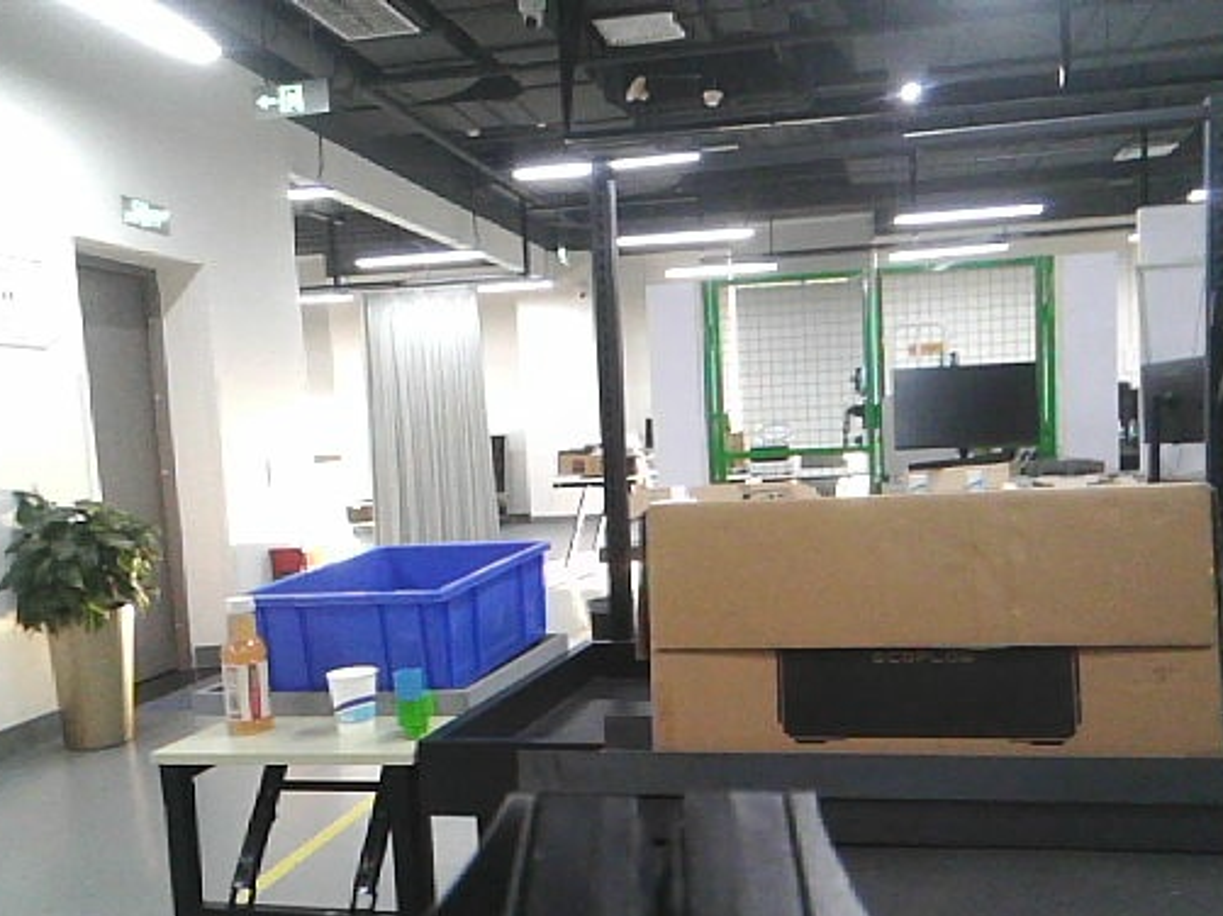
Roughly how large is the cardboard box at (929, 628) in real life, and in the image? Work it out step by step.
True size ≈ 46.3 cm
Endpoints: (652, 638), (1215, 618)
Apparent size = √((1215 - 652)² + (638 - 618)²) = 563 px
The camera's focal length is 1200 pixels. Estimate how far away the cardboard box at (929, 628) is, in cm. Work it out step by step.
Depth = focal length · true size / apparent size = 1200 · 46.3 / 563 = 98.7 cm
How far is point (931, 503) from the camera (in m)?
1.012
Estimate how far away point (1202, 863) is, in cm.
95.2
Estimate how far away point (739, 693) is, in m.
1.062
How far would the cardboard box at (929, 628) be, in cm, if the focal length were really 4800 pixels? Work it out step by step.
Depth = focal length · true size / apparent size = 4800 · 46.3 / 563 = 394.7 cm
